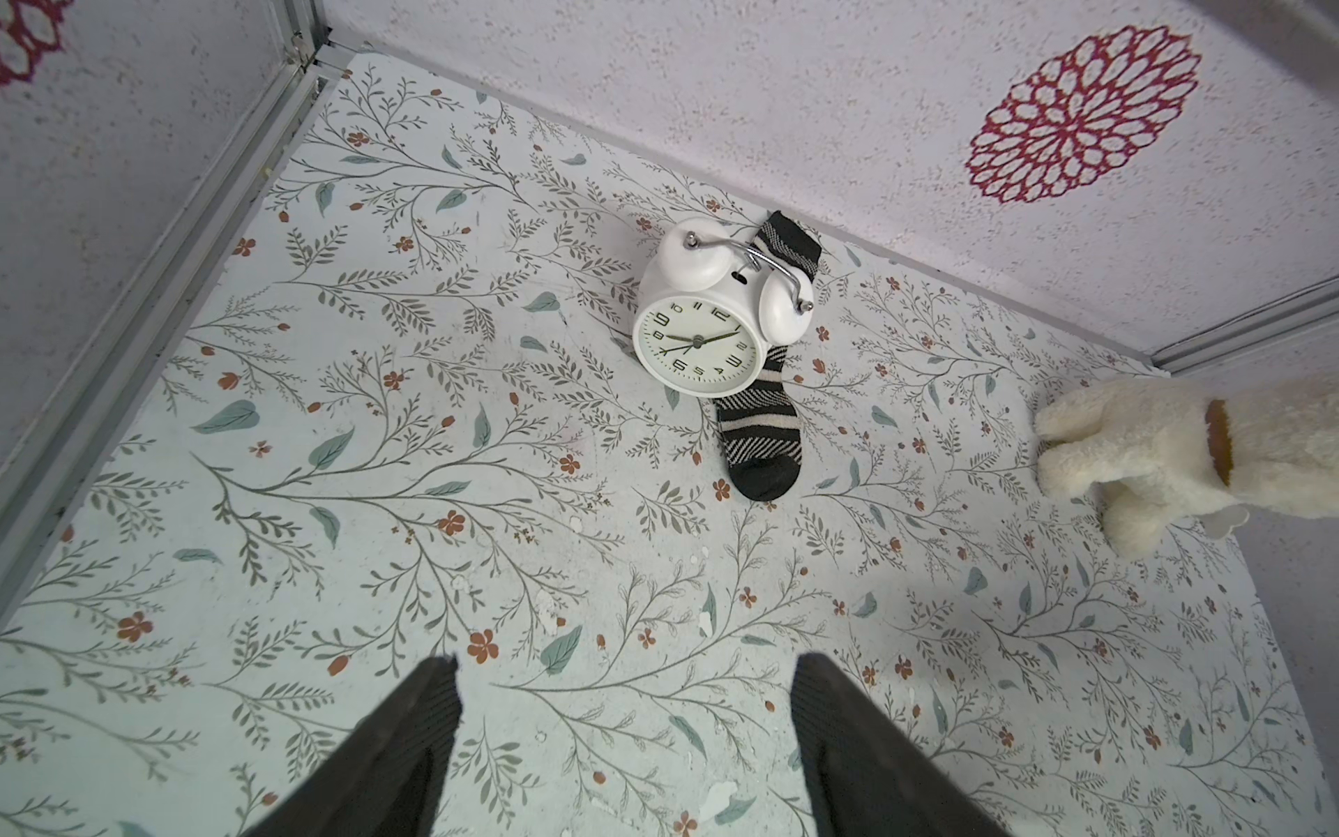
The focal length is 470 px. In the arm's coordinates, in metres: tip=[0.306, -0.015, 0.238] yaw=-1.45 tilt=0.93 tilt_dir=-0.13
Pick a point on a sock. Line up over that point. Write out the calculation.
Sock: pixel (755, 413)
Going straight down, the gripper lands at: (525, 652)
Gap right in the image ≈ 0.179 m
Gap up in the image ≈ 0.175 m
Image right, in the arm's axes = (cos(yaw), sin(yaw)) = (cos(-1.45), sin(-1.45)) = (0.121, -0.993)
Image up, in the arm's axes = (-sin(yaw), cos(yaw)) = (0.993, 0.121)
Move = gap right × image right + gap up × image up = 0.179 × (0.121, -0.993) + 0.175 × (0.993, 0.121) = (0.195, -0.157) m
New position = tip + move = (0.306, -0.015) + (0.195, -0.157) = (0.501, -0.172) m
Distance to move = √(0.195² + (-0.157)²) = 0.250 m
Already lined up (within 0.02 m)? 0.250 ≥ 0.02, so no
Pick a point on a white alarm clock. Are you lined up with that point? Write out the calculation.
White alarm clock: pixel (722, 300)
Going straight down, the gripper lands at: (525, 652)
Gap right in the image ≈ 0.099 m
Gap up in the image ≈ 0.198 m
Image right, in the arm's axes = (cos(yaw), sin(yaw)) = (cos(-1.45), sin(-1.45)) = (0.121, -0.993)
Image up, in the arm's axes = (-sin(yaw), cos(yaw)) = (0.993, 0.121)
Move = gap right × image right + gap up × image up = 0.099 × (0.121, -0.993) + 0.198 × (0.993, 0.121) = (0.209, -0.074) m
New position = tip + move = (0.306, -0.015) + (0.209, -0.074) = (0.515, -0.089) m
Distance to move = √(0.209² + (-0.074)²) = 0.222 m
Lined up (within 0.02 m)? 0.222 ≥ 0.02, so no
